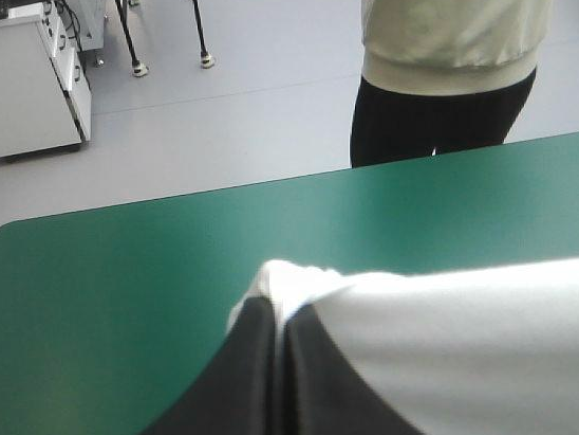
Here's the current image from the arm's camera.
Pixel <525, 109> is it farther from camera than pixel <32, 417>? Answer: Yep.
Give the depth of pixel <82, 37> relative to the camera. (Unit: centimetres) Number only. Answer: 299
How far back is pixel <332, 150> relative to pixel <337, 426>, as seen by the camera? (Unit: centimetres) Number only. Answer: 234
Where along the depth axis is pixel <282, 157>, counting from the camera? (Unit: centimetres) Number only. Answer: 240
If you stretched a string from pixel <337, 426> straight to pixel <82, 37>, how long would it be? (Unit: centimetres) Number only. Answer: 334
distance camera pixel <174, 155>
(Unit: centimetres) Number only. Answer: 246
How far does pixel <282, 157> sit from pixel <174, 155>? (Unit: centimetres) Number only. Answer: 52
